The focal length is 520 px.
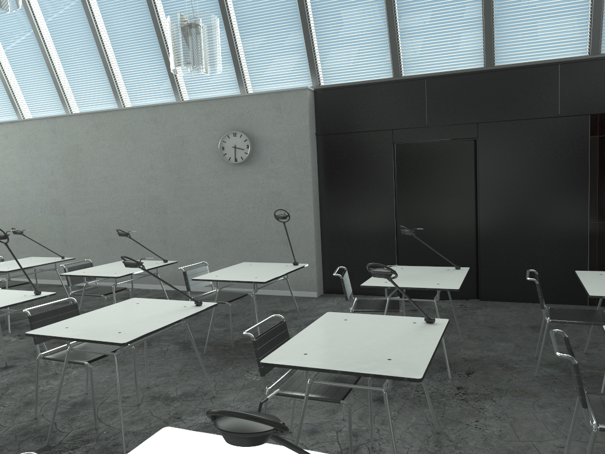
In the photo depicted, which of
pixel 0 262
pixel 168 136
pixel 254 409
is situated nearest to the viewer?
pixel 254 409

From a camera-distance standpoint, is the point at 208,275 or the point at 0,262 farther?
the point at 0,262

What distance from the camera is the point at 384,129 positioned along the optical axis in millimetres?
6096

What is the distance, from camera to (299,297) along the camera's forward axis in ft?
21.2

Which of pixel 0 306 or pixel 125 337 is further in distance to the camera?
pixel 0 306

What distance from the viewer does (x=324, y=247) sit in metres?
6.55

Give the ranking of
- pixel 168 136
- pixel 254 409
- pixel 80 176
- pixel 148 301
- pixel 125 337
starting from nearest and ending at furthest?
pixel 125 337 → pixel 254 409 → pixel 148 301 → pixel 168 136 → pixel 80 176

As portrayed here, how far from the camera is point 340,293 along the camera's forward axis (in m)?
6.56

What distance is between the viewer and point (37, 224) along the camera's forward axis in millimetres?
8059

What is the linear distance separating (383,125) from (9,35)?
566 centimetres

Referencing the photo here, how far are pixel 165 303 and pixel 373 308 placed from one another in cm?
160

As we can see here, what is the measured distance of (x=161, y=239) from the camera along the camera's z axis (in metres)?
7.21

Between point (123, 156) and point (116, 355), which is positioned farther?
point (123, 156)

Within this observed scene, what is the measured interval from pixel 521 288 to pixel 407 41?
3.01 metres

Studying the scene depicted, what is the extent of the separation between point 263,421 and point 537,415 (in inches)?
109

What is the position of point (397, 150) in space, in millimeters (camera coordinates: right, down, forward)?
(1065, -854, 5851)

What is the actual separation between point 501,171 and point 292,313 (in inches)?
108

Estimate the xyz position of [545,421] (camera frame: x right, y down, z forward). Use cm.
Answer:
(140, 112, 303)

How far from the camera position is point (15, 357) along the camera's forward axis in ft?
15.0

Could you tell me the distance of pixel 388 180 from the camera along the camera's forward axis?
616 cm

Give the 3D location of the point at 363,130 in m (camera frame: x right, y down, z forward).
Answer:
(0.72, -1.13, 6.19)

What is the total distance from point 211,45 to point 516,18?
339 cm

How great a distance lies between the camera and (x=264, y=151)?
255 inches
